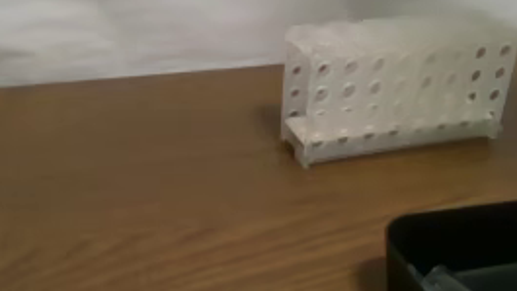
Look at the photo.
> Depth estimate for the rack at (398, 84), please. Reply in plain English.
Roughly 48.5 cm from the viewpoint.
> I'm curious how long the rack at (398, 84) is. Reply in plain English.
My estimate is 18.6 cm.
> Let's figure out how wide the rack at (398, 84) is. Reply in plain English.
10.4 cm wide.
